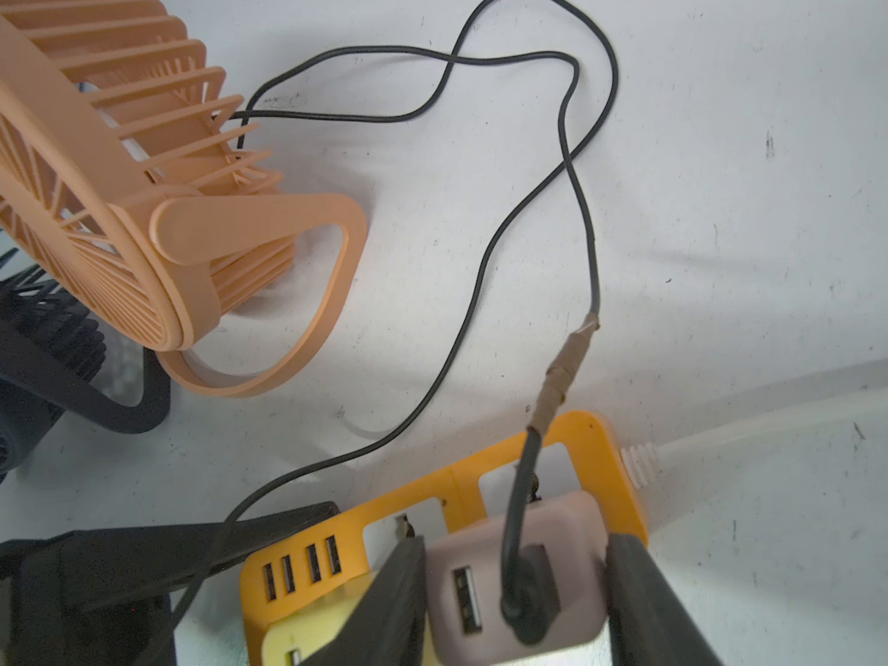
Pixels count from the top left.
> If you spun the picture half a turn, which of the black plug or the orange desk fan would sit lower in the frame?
The orange desk fan
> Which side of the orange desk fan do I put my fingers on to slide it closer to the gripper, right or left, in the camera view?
Left
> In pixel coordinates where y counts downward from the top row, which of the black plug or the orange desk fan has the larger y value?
The black plug
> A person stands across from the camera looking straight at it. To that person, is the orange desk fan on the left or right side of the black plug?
Right
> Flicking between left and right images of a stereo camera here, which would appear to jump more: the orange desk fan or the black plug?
The black plug
